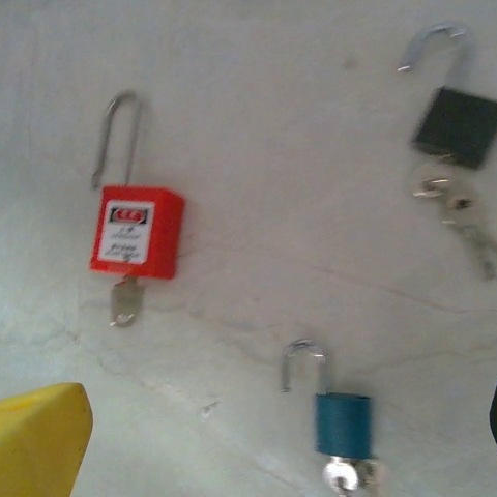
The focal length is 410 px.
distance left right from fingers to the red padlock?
7.5 centimetres to the left

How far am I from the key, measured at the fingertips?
approximately 15.2 centimetres

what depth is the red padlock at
approximately 20.0 centimetres

